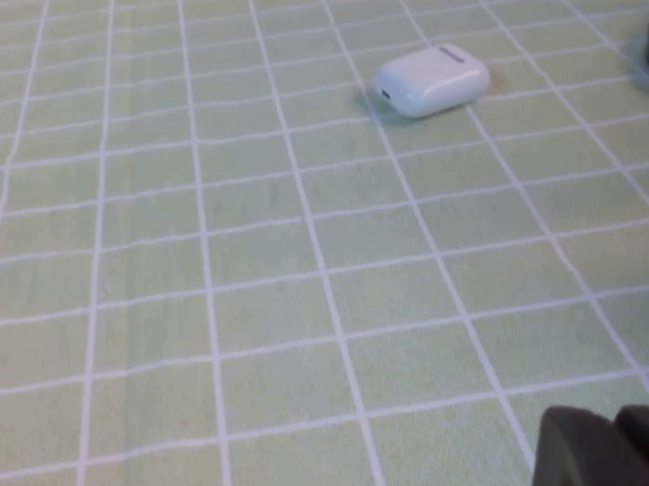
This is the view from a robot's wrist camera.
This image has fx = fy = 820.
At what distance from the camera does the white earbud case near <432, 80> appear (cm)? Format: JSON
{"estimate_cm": 42.0}
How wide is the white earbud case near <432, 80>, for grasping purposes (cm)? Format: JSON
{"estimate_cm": 5.5}
